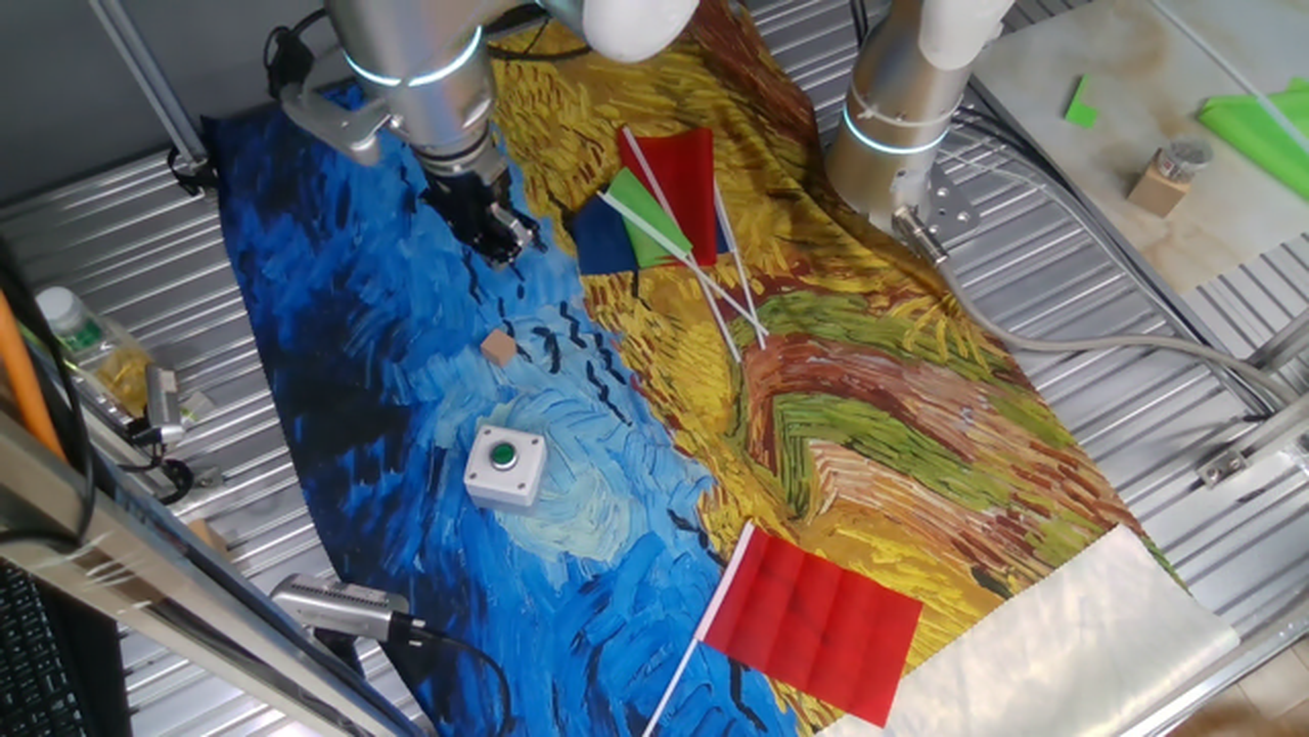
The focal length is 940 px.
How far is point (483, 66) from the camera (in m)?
0.704
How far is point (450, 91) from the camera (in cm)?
68.4
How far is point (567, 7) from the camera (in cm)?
60.8
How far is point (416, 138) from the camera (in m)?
0.722
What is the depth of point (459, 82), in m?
0.687
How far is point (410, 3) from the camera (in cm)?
60.3
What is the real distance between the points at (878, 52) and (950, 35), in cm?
9.3
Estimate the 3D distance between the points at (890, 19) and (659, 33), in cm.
43.8
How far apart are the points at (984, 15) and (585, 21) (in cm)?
49.8
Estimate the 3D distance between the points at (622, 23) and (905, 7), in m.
0.449
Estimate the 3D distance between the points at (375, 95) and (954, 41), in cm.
57.3
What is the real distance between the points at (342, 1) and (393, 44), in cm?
4.2
